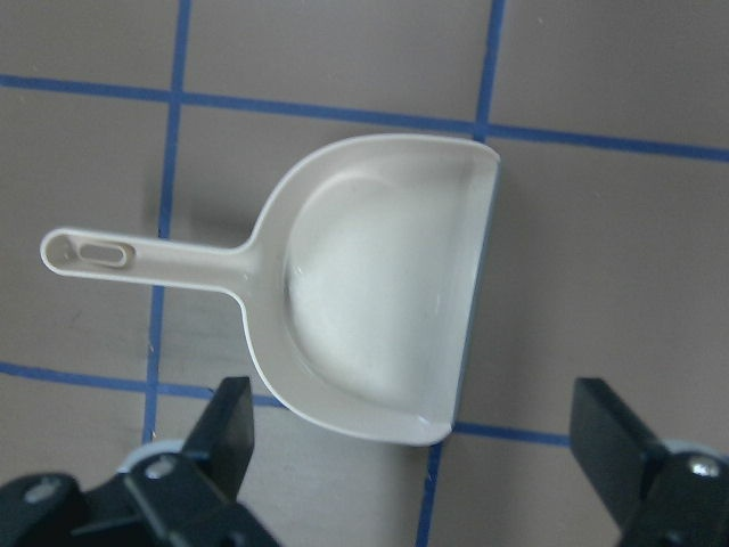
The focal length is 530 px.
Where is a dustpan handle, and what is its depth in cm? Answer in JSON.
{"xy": [76, 253], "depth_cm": 36.5}
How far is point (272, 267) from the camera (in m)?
0.415
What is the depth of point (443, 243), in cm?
41.6
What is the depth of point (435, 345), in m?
0.418
